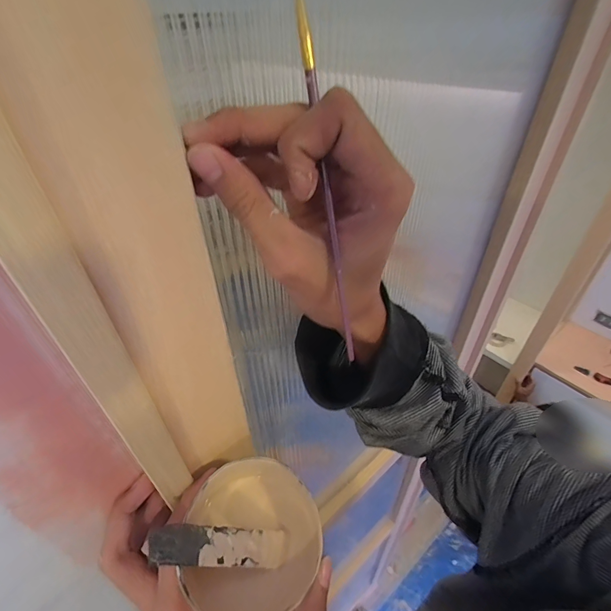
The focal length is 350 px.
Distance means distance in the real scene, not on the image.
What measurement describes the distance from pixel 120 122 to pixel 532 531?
1.170ft

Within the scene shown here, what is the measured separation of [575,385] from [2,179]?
2.31 metres

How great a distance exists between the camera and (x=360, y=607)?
168.1 centimetres

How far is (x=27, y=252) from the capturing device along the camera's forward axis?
0.377ft

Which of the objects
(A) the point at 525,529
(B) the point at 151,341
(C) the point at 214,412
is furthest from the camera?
(A) the point at 525,529

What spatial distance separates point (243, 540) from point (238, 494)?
3.6cm

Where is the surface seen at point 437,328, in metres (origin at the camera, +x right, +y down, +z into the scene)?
(0.222, 0.039, 0.590)

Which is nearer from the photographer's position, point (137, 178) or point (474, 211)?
point (137, 178)

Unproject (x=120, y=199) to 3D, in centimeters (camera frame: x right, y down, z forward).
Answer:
(-7.0, -4.0, 13.3)

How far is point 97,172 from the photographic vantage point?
0.12 metres

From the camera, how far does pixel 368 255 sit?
0.17m

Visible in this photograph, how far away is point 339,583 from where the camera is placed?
1743 mm

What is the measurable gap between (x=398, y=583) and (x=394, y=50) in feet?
7.44

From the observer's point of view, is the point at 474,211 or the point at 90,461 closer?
the point at 90,461

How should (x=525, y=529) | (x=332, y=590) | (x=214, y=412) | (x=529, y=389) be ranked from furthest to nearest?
(x=529, y=389) > (x=332, y=590) > (x=525, y=529) > (x=214, y=412)

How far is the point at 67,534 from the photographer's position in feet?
0.71

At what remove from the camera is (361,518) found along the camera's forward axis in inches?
75.41

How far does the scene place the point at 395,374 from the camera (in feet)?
0.82

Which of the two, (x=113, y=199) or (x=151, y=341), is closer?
(x=113, y=199)

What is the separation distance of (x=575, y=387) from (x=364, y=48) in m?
1.91

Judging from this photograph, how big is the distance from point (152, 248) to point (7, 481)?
0.449 feet

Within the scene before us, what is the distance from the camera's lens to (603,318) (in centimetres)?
219.0

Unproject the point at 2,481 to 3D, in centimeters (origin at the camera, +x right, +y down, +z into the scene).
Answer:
(-14.5, 8.4, 16.9)
